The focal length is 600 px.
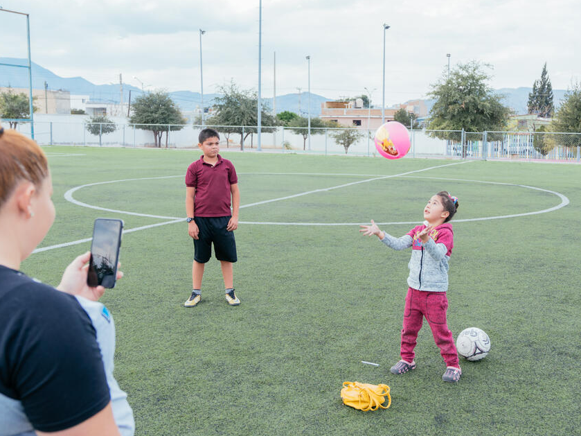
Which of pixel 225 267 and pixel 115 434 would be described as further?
pixel 225 267

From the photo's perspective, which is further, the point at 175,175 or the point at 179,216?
the point at 175,175

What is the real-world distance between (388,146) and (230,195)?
3625 millimetres

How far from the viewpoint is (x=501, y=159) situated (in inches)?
1512

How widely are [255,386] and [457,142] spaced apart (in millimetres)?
37689

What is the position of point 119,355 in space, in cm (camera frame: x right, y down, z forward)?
(-136, 109, 478)

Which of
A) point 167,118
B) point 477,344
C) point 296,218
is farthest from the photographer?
point 167,118

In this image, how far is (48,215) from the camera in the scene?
4.84 ft

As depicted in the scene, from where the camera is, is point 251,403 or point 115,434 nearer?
point 115,434

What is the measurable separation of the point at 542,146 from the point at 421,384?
37248mm

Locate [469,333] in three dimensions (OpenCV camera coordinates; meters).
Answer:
(1.43, 0.92, 4.82)

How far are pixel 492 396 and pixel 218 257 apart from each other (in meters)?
3.13

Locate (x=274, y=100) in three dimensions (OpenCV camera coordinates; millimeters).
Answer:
(-1963, -14404, 74290)

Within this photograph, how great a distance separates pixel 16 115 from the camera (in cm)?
7069

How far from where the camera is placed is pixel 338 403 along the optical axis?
4033 millimetres

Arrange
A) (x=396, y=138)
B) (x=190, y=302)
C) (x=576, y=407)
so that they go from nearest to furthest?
(x=576, y=407)
(x=190, y=302)
(x=396, y=138)

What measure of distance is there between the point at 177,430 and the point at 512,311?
12.3ft

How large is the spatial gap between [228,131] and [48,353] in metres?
52.4

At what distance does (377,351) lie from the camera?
4.94m

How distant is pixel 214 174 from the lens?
6.20 metres

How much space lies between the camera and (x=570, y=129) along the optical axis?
43.1 metres

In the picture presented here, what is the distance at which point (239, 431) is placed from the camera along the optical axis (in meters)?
3.62

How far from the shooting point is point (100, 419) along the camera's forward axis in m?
1.30
